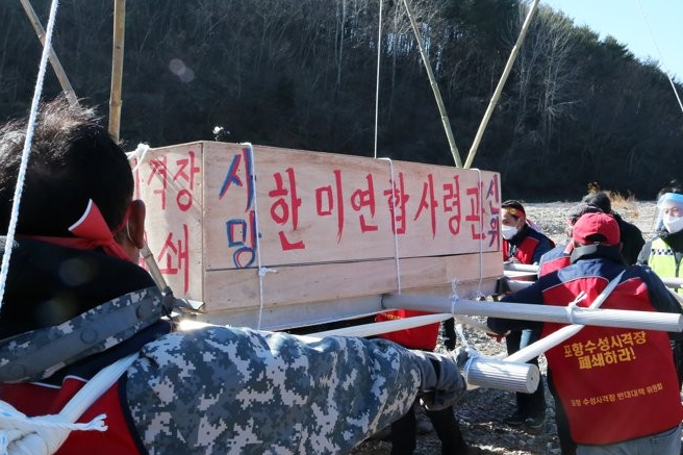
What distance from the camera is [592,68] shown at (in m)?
43.5

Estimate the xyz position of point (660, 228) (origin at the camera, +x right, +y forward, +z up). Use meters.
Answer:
(2.39, 5.39, -0.01)

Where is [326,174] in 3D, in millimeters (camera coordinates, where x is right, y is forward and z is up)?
(-58, 2856, 207)

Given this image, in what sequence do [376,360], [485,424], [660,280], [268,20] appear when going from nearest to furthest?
1. [376,360]
2. [660,280]
3. [485,424]
4. [268,20]

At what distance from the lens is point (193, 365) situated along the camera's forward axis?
1144 mm

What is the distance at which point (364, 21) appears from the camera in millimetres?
34852

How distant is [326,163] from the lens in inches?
112

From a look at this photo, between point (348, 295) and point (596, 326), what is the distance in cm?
107

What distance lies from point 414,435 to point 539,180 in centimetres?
3400

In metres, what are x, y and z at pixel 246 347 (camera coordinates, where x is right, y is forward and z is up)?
(-0.16, 1.20, -0.20)

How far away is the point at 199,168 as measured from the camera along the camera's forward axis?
96.4 inches

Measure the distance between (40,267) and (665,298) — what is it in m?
2.70

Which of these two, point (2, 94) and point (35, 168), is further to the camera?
point (2, 94)

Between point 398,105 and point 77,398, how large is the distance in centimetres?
3549

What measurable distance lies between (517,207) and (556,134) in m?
34.1

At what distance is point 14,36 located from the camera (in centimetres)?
2653

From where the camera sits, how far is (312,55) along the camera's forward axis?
3434cm

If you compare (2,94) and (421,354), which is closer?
(421,354)

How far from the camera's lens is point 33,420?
103 cm

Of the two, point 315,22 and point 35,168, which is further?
point 315,22

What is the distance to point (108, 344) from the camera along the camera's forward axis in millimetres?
1152

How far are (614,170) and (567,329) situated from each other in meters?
39.7

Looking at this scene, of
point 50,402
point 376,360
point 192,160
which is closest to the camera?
point 50,402
